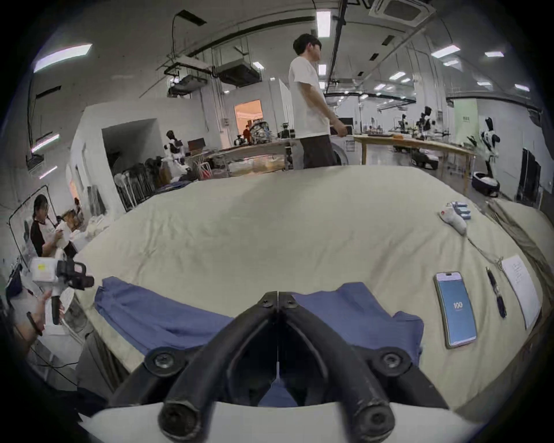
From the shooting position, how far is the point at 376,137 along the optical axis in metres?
1.219

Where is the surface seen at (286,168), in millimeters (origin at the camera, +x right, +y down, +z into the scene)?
(107, -615, 1842)

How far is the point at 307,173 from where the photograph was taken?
92.7 cm

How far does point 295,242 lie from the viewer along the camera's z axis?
393 millimetres

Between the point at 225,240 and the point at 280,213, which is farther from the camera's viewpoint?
the point at 280,213

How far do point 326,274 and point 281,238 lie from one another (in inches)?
6.30

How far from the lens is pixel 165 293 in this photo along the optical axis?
29.1 cm

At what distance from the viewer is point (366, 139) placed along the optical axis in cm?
125.6

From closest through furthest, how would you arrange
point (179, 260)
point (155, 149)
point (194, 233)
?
point (179, 260) → point (194, 233) → point (155, 149)

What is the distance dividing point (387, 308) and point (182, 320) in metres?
0.354

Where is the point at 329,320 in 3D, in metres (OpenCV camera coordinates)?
(0.079, 0.149, 0.210)

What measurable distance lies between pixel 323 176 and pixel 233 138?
658.9 cm

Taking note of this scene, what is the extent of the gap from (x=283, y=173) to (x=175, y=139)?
149.13 inches

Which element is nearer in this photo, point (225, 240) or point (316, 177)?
point (225, 240)

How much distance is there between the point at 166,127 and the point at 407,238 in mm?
6216

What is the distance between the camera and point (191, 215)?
633 mm

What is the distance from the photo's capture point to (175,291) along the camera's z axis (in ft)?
0.968

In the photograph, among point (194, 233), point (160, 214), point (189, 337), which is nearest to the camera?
point (189, 337)

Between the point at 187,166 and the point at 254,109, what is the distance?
392.0 cm

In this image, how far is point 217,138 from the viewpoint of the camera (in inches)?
221.42

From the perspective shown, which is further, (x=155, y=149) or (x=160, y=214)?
(x=155, y=149)

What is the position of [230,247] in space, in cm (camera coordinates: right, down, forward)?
(-12.0, 6.7, 41.4)

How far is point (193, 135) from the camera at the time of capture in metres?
5.153
